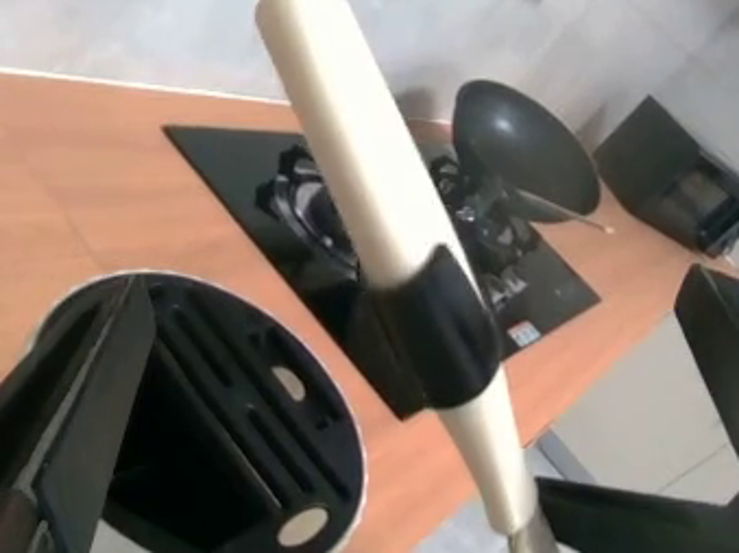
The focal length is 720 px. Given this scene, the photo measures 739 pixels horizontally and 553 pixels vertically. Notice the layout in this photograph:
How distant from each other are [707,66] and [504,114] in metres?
1.49

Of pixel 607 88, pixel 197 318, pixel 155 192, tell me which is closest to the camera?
pixel 197 318

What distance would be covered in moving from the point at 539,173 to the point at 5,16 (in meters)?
0.84

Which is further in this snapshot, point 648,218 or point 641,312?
point 648,218

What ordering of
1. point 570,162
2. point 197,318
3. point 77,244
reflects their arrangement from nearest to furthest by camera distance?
point 197,318 → point 77,244 → point 570,162

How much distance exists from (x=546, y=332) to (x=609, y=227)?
858 mm

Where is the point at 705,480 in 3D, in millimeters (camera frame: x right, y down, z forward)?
(1022, 622, 2102)

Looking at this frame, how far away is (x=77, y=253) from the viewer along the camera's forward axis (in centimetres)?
58.8

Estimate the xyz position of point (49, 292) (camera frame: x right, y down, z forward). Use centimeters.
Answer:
(-24.4, 1.3, 53.4)

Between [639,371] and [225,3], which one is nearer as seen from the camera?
[225,3]

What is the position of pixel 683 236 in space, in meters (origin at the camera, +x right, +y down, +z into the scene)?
(0.991, -0.124, 2.242)

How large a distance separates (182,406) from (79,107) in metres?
0.59

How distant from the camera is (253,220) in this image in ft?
2.63

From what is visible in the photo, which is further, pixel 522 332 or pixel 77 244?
pixel 522 332

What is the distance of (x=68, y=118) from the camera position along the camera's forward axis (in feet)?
2.38

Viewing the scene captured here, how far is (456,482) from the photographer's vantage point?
2.249 ft

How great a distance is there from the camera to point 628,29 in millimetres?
1787

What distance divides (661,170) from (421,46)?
3.942ft

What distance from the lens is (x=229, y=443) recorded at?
261 mm

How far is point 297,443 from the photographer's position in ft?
0.93

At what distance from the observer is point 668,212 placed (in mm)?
2150

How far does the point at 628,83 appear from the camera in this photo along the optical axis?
2.15m
